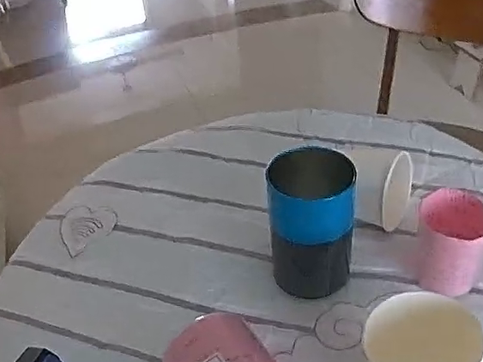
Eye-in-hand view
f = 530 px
**Question:** With 12 o'clock as straight ahead, which is closer to the direction of the pink cup at 454,218 for a viewer in front of the camera looking back at it: 3 o'clock or 9 o'clock?
**Answer:** 9 o'clock

**Question:** From the camera's spot, on which side of the white paper cup at 420,341 should I tell someone to look for the black-and-blue metal cup at 311,183, left or right?
**Answer:** left

**Question:** Reading the scene left to right like a line of text, which comes first, the pink cup at 454,218 or the black-and-blue metal cup at 311,183?
**Answer:** the black-and-blue metal cup

**Question:** If a grayscale depth render shows close things white and distant things black, which would be whiter, the white paper cup at 420,341 or the pink cup at 454,218?
**Answer:** the white paper cup

**Question:** Would the lens need a shorter focus distance for the pink cup at 454,218 than for the white paper cup at 420,341?
**Answer:** no

